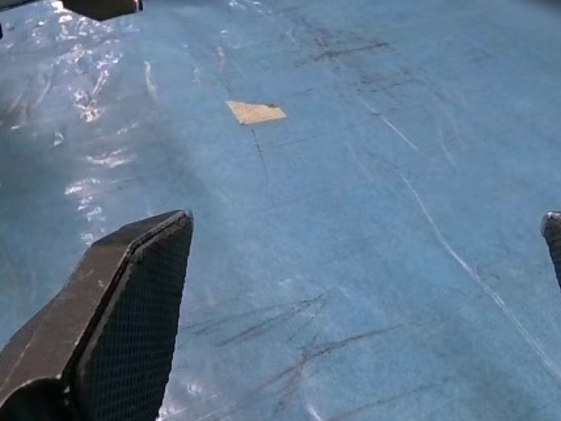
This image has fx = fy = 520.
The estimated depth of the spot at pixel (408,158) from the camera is 23 cm.
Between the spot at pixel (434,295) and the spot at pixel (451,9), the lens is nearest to the spot at pixel (434,295).
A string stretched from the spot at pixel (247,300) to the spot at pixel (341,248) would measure 4 cm.
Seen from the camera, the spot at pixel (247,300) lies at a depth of 18 cm.
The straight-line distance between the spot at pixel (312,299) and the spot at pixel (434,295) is 4 cm.
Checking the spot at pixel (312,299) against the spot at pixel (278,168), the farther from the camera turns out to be the spot at pixel (278,168).
